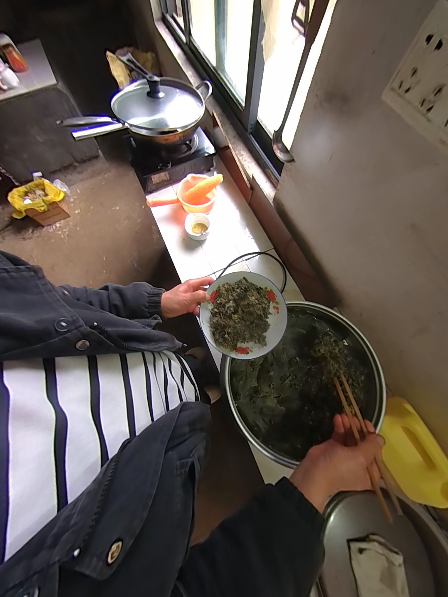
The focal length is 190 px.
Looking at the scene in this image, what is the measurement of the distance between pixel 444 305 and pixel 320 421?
33.1cm

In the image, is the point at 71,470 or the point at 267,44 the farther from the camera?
the point at 267,44

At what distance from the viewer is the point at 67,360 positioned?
209mm

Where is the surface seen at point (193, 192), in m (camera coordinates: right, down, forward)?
(-0.132, -0.462, 0.835)

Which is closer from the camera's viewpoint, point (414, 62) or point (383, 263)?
point (414, 62)

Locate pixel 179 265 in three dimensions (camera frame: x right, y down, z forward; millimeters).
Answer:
(-198, -145, 851)

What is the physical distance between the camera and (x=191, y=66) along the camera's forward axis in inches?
40.30

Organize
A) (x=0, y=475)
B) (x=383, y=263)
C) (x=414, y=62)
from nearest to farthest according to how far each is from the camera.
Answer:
(x=0, y=475)
(x=414, y=62)
(x=383, y=263)

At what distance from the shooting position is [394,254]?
0.410m

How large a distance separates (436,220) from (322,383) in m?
0.383

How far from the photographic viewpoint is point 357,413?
0.349m

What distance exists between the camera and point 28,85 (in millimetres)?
1118

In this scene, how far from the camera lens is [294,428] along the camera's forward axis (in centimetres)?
44.0

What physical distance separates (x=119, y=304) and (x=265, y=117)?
37.19 inches

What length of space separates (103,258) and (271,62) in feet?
5.184

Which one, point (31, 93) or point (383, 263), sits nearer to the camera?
point (383, 263)

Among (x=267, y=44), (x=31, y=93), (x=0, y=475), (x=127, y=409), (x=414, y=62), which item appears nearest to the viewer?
(x=0, y=475)

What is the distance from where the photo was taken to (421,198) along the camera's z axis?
1.075 feet

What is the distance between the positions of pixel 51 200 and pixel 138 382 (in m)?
1.885

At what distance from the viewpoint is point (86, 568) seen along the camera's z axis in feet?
0.422

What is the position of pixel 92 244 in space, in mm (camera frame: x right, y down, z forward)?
(-1126, -465, 1641)

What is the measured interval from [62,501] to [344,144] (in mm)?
681

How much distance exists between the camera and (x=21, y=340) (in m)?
0.170
